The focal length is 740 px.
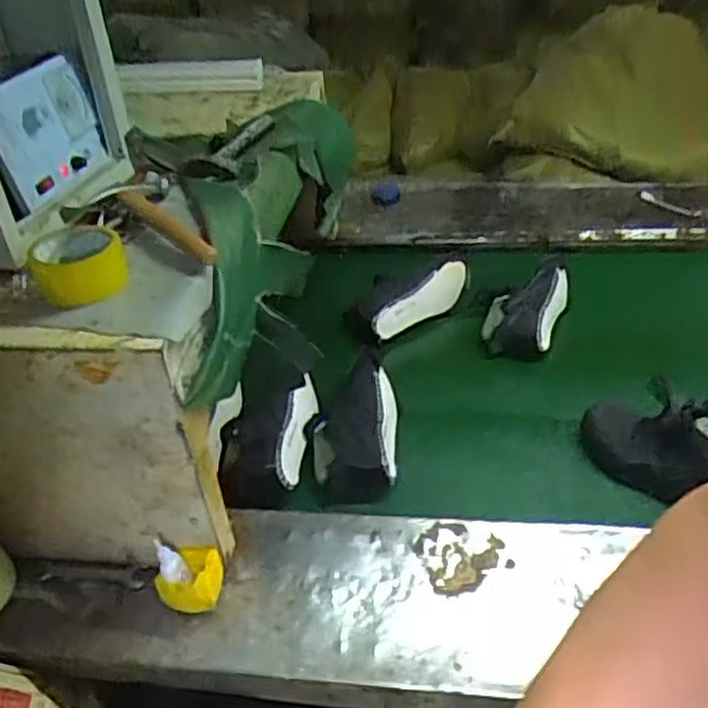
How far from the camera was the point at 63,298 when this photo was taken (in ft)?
2.579

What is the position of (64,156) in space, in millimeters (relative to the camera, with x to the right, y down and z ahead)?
(-372, -254, 948)

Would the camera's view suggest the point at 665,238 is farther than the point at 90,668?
Yes

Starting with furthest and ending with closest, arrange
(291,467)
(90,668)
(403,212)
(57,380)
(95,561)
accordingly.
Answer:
(403,212)
(291,467)
(95,561)
(90,668)
(57,380)

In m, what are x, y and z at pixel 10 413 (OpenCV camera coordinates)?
(-0.369, 0.063, 0.793)

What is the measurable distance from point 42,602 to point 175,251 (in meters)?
0.469

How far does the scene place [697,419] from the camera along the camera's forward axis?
3.185 ft

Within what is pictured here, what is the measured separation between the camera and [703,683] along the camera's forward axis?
0.335 meters

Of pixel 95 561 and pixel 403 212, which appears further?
pixel 403 212

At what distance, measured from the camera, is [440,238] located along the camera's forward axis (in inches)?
59.51

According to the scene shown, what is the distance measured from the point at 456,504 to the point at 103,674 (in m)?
0.509

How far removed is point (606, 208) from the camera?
154.0 cm

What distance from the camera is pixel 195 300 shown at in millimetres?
805

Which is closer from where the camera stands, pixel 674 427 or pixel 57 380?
pixel 57 380

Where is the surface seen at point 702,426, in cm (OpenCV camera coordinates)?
(45.6, 9.5, 96.7)

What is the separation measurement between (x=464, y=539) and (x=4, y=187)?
2.209 ft

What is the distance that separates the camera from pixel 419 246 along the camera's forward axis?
1.518 m

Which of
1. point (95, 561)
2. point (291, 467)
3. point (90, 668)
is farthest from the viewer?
point (291, 467)

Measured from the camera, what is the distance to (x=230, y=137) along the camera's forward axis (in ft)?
3.635

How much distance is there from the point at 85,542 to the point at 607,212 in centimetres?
120.3

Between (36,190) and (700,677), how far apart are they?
0.847 metres

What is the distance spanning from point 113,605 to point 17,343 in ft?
1.142

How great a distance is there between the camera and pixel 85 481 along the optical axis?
2.768ft
